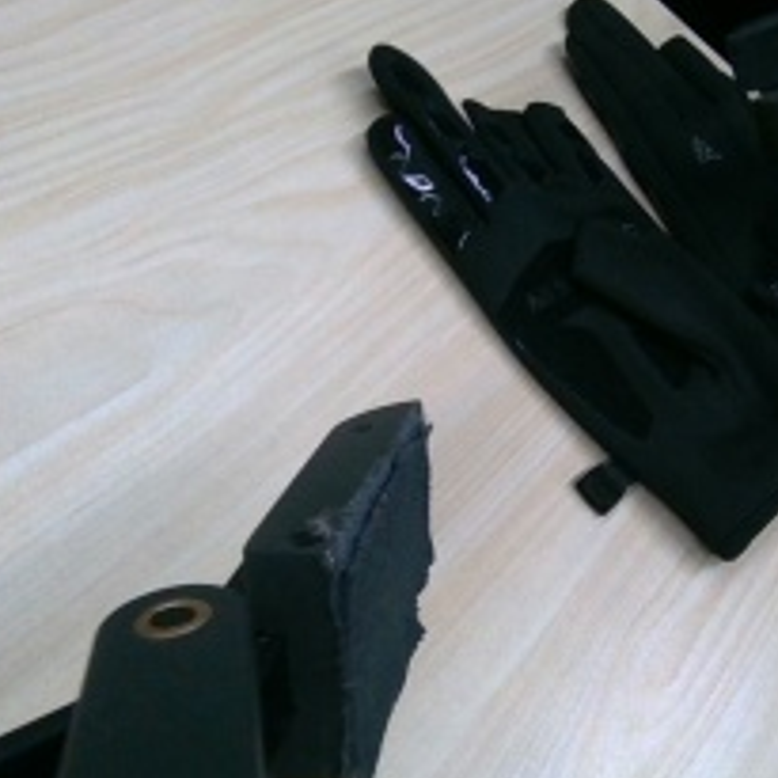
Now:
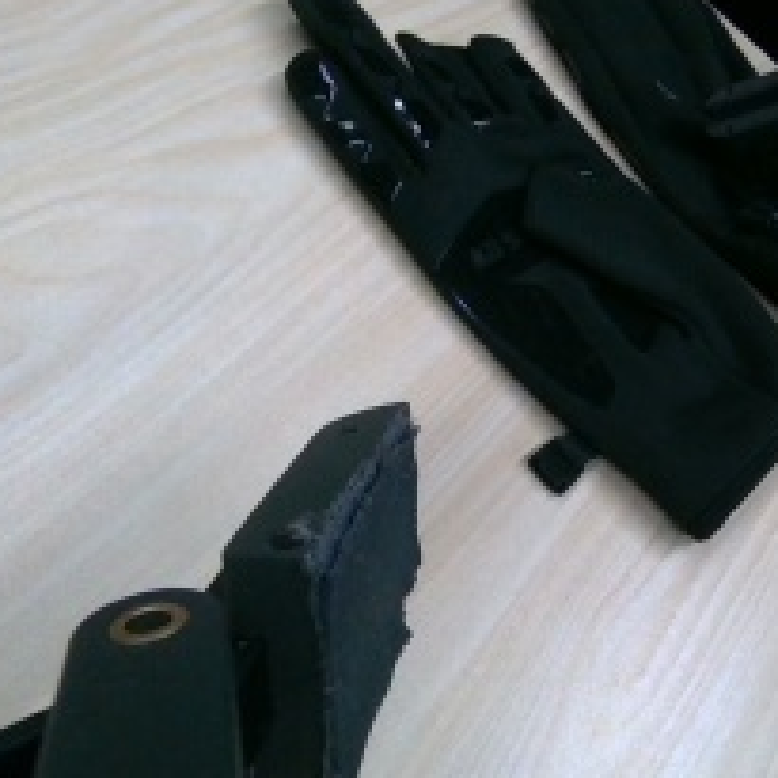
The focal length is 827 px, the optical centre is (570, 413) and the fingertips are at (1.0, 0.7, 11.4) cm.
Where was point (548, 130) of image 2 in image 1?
[594, 188]
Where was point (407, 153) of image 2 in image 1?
[472, 207]
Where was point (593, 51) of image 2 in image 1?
[630, 116]
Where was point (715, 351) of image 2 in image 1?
[741, 389]
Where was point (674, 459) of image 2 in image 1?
[705, 486]
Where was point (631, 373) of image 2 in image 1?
[667, 408]
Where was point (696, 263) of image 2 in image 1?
[724, 313]
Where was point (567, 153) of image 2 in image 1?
[610, 208]
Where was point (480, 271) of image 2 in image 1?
[534, 313]
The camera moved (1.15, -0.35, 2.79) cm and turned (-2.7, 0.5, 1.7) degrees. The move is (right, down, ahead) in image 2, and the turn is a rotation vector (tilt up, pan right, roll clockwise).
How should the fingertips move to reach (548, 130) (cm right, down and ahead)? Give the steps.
Same point in image 1: (594, 188)
Lens distortion: small
With the camera's turn undone = (594, 188) rotated by (2.7, -0.5, -1.7) degrees = (580, 145)
Disparity in x = 580 - 548 = 32 px
Pixels from centre = 580 - 570 = 10 px
Depth = (focal length * move right - pixels from centre * move ahead) / disparity = (827 * 1.15 - 10 * 2.79) / 32 = (951.05 - 27.9) / 32 = 923.15 / 32 = 28.8 cm
Right of the camera = (x - centre x) * depth / focal length = (548 - 570) * 28.8 / 827 = -0.8 cm
Down from the camera = (y - centre y) * depth / focal length = (130 - 413) * 28.8 / 827 = -9.9 cm
Offset = (right, down, depth) - fingertips = (-0.8, -9.9, 28.8) - (1.0, 0.7, 11.4) = (-1.8, -10.6, 17.4) cm
Between the fingers? no
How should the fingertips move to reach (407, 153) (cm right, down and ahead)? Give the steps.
Same point in image 1: (472, 207)
Lens distortion: small
With the camera's turn undone = (472, 207) rotated by (2.7, -0.5, -1.7) degrees = (457, 168)
Disparity in x = 457 - 407 = 50 px
Pixels from centre = 457 - 570 = -113 px
Depth = (focal length * move right - pixels from centre * move ahead) / disparity = (827 * 1.15 - (-113) * 2.79) / 50 = (951.05 - (-315.27)) / 50 = 1266.32 / 50 = 25.3 cm
Right of the camera = (x - centre x) * depth / focal length = (407 - 570) * 25.3 / 827 = -5.0 cm
Down from the camera = (y - centre y) * depth / focal length = (153 - 413) * 25.3 / 827 = -8.0 cm
Offset = (right, down, depth) - fingertips = (-5.0, -8.0, 25.3) - (1.0, 0.7, 11.4) = (-6.0, -8.7, 13.9) cm
Between the fingers? no
